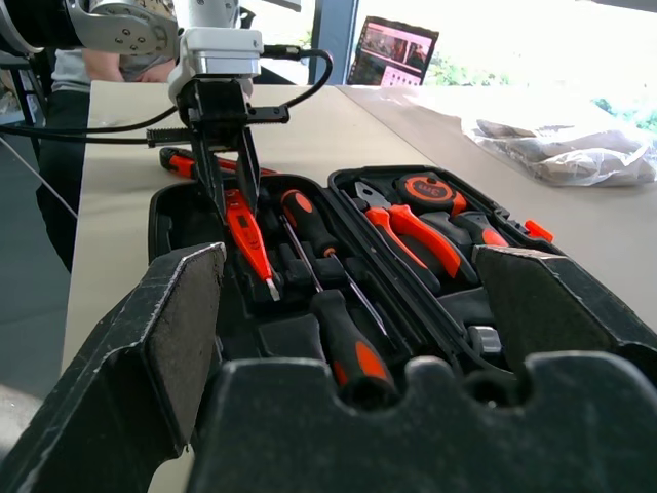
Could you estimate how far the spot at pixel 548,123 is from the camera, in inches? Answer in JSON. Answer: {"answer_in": 25}
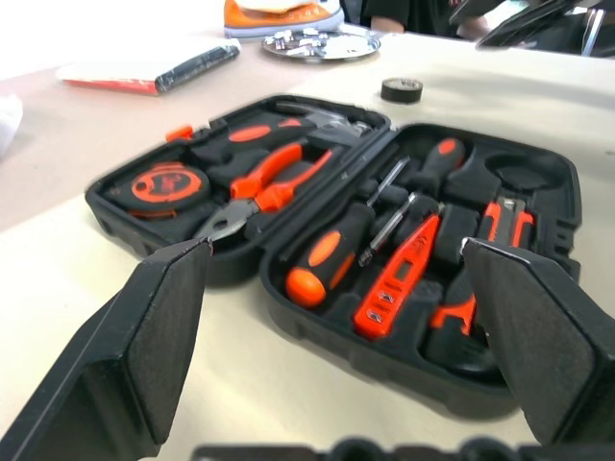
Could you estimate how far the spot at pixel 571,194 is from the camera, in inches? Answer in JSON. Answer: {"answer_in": 10}
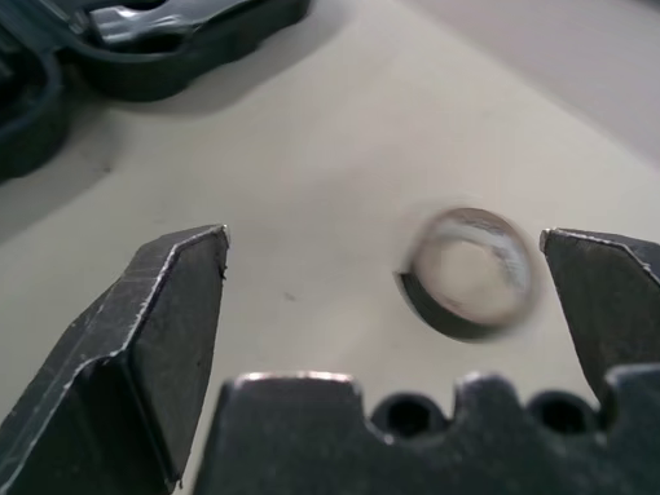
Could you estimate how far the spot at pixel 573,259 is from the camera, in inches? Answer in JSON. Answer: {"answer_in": 4}
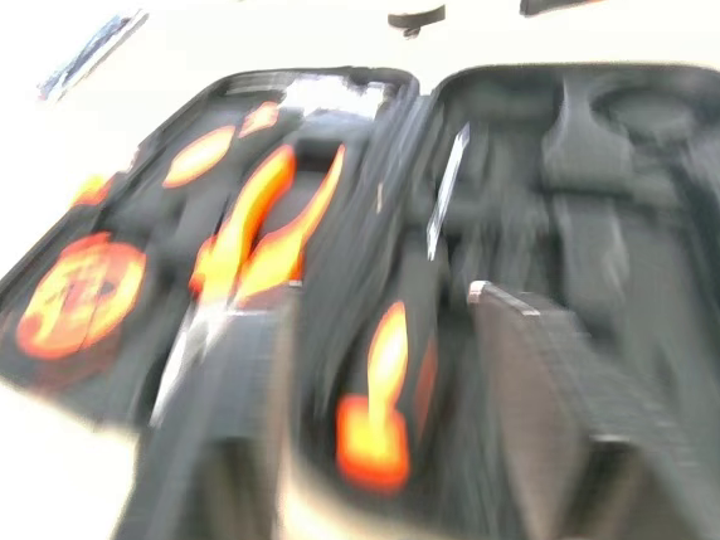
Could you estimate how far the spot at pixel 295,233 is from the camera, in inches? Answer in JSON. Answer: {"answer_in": 8}
